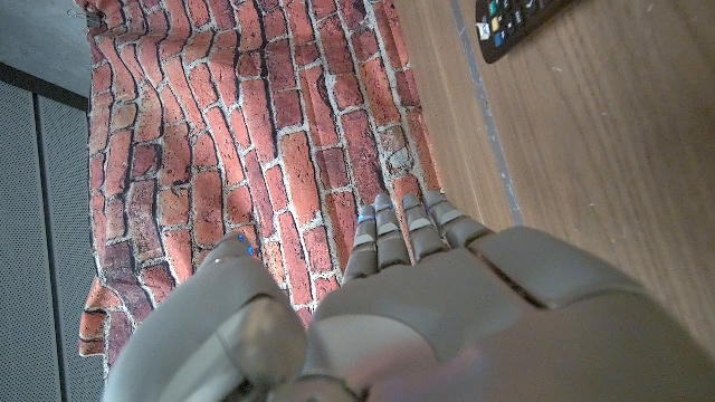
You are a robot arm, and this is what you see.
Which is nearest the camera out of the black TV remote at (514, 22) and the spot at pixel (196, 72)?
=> The black TV remote at (514, 22).
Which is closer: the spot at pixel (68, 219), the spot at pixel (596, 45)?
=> The spot at pixel (596, 45).
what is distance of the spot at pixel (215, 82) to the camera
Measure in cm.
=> ~59.1 cm.
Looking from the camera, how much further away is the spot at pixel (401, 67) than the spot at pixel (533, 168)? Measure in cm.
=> ~35.5 cm.
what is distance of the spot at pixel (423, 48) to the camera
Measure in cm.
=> ~42.3 cm.
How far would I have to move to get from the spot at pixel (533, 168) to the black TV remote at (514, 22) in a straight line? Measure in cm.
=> ~10.5 cm.
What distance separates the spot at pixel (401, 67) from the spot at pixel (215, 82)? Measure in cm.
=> ~44.0 cm.
